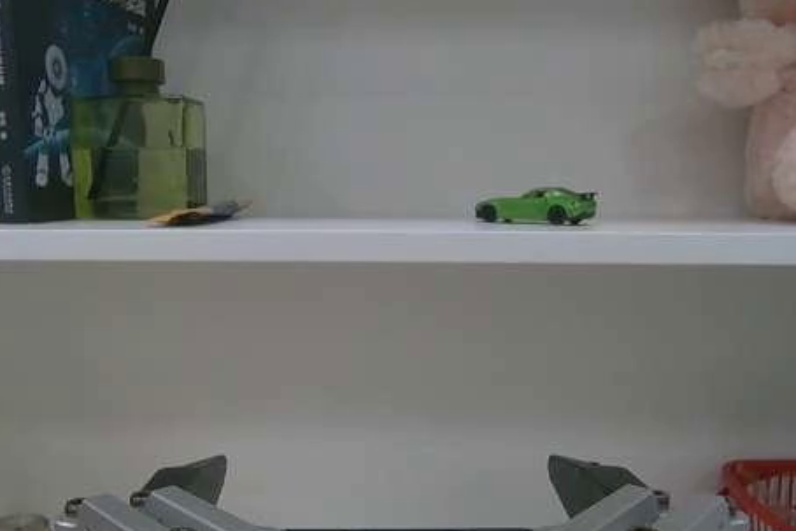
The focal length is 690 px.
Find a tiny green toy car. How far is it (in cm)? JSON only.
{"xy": [554, 205], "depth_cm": 45.5}
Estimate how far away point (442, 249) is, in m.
0.39
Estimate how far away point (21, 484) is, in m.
0.69
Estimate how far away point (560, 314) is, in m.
0.64
